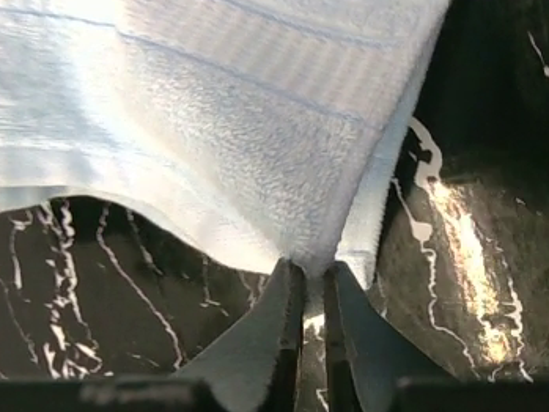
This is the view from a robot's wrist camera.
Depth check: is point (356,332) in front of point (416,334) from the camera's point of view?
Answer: yes
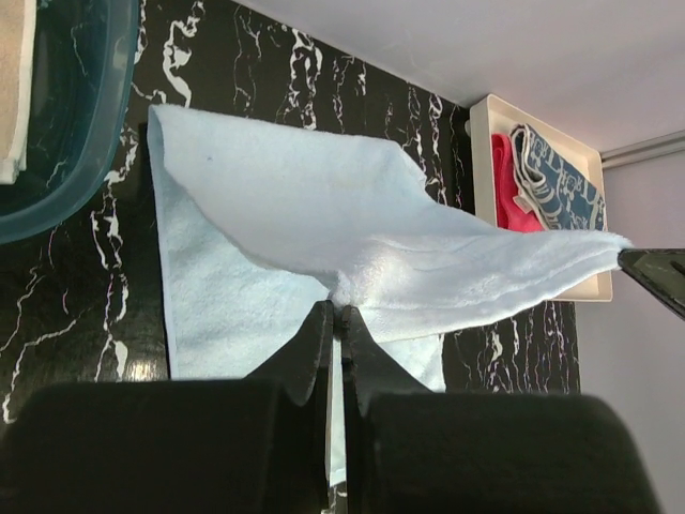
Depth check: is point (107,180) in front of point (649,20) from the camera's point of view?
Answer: yes
